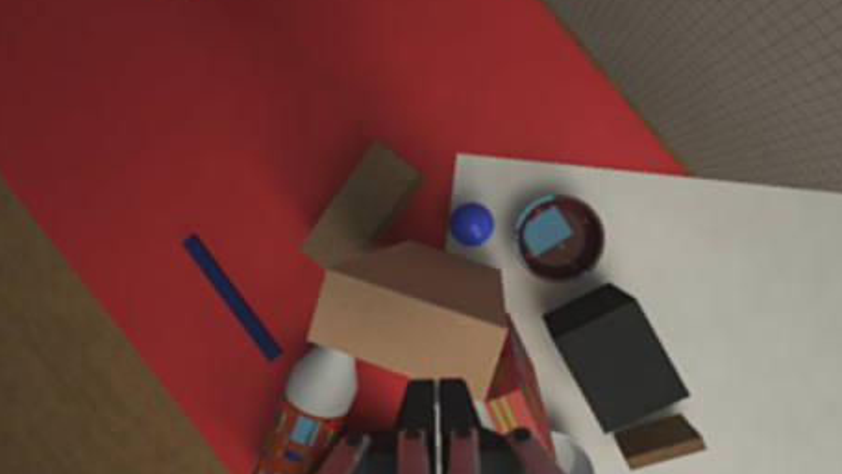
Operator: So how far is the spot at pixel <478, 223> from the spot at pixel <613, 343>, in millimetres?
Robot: 149
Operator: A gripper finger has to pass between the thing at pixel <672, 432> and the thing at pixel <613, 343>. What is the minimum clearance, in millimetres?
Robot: 48
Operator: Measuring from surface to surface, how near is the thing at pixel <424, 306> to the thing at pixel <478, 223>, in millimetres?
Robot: 14
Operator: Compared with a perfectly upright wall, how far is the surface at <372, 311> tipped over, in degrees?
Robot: 90
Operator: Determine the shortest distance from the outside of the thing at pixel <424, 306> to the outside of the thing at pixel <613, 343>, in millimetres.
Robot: 51
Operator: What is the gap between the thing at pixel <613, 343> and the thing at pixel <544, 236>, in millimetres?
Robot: 22
